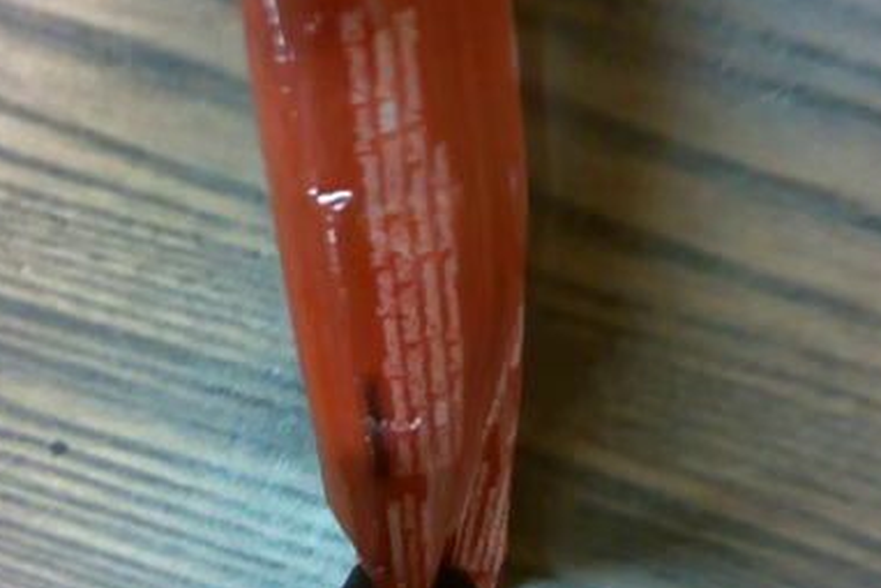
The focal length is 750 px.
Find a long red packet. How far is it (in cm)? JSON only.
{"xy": [377, 10], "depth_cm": 6.4}
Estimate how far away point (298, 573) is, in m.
0.103
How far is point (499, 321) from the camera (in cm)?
7.8
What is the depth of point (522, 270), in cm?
7.9
